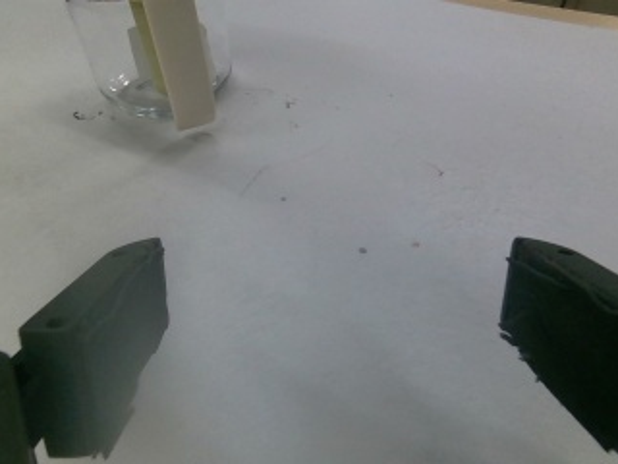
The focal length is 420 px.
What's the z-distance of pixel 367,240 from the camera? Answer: around 6.8 in
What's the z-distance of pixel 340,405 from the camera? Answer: around 4.9 in
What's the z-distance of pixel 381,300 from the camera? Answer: around 6.0 in
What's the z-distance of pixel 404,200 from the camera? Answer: around 7.5 in
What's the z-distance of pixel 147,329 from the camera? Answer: around 3.4 in
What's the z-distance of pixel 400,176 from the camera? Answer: around 8.0 in
